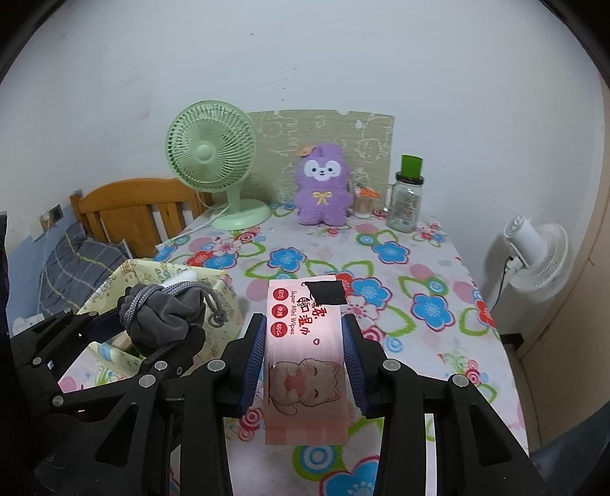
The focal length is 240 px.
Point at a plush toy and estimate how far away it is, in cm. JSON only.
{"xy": [323, 198], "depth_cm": 54.2}
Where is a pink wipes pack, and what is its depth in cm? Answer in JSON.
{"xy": [305, 398], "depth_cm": 9.5}
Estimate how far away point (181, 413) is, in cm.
6.2
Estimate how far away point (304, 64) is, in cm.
45.7
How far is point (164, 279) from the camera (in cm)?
29.7
